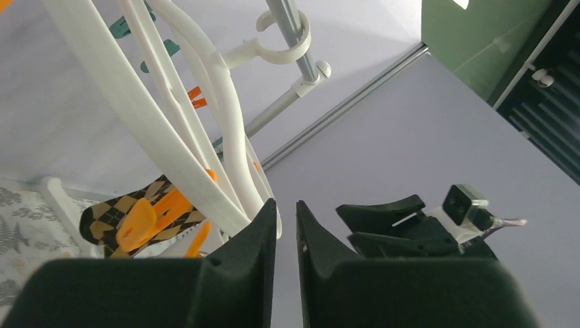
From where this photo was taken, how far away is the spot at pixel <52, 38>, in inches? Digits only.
15.9
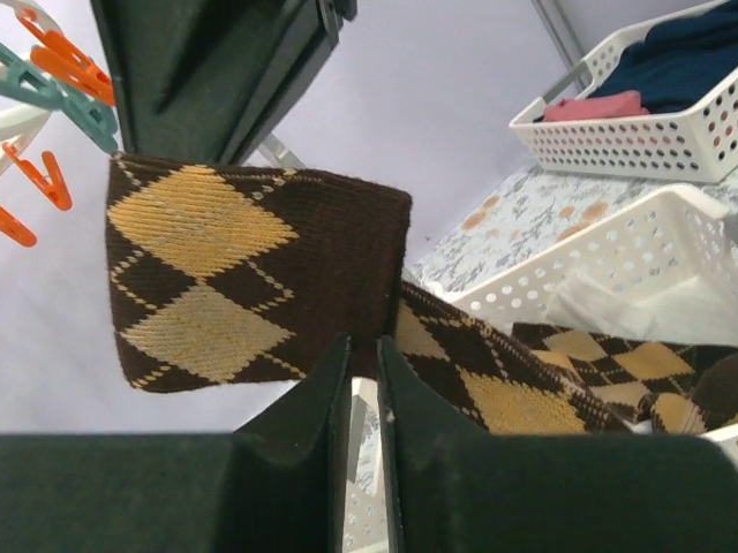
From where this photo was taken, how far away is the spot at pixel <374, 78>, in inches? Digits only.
27.6
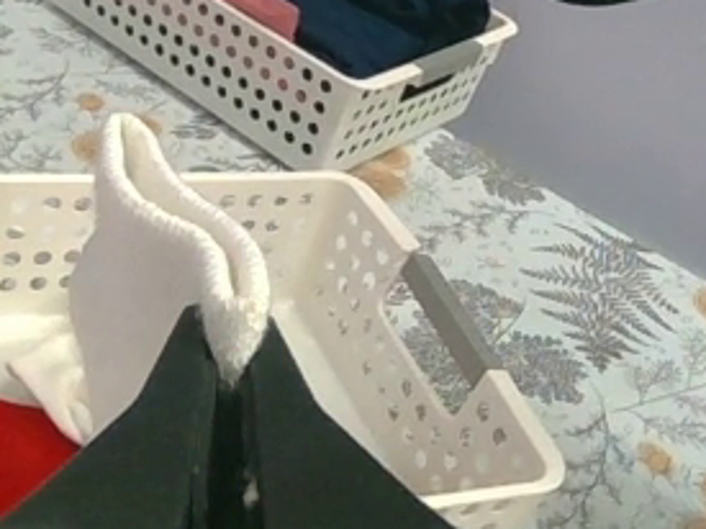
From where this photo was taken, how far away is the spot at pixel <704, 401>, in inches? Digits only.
26.1
